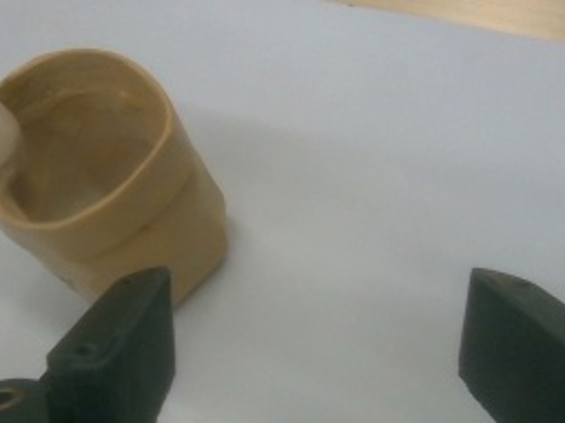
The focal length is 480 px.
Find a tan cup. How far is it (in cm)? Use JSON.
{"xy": [109, 204], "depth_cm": 13.3}
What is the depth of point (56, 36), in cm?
30.6
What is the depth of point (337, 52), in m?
0.26
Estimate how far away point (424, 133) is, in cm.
22.5
